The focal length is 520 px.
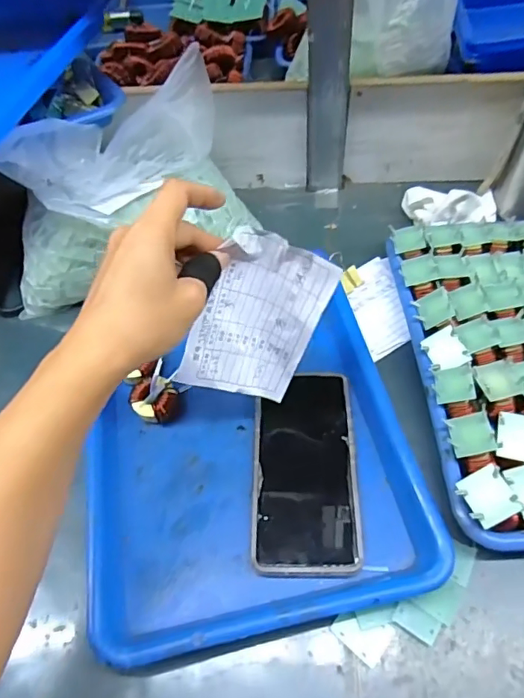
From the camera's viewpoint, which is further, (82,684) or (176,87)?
(176,87)

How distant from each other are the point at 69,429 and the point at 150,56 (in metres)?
0.647

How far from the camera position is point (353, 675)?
1.095 feet

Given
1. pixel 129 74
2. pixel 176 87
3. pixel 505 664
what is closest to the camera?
pixel 505 664

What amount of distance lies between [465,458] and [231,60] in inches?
24.77

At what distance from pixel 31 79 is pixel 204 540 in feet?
1.367

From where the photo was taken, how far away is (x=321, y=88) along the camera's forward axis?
1.761 feet

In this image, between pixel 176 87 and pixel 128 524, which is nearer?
pixel 128 524

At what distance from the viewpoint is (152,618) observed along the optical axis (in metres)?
0.359

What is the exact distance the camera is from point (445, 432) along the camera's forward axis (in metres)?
0.399

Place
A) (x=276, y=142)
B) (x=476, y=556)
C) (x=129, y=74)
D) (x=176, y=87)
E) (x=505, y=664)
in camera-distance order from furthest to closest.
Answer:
1. (x=129, y=74)
2. (x=276, y=142)
3. (x=176, y=87)
4. (x=476, y=556)
5. (x=505, y=664)

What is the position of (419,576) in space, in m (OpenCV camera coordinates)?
(0.105, 0.151, 0.343)

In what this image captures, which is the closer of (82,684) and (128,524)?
(82,684)

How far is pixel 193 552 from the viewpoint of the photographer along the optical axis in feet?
1.265

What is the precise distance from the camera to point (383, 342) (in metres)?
0.493

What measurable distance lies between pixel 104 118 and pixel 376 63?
1.091ft

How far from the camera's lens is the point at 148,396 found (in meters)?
0.446

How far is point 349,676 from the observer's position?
1.095 feet

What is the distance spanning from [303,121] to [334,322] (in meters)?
0.252

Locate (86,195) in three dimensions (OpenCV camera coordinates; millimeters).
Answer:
(-164, -144, 482)

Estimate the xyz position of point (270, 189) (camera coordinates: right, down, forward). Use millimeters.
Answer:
(11, -202, 649)

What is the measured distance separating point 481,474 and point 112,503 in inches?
10.83

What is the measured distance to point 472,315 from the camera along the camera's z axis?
461mm
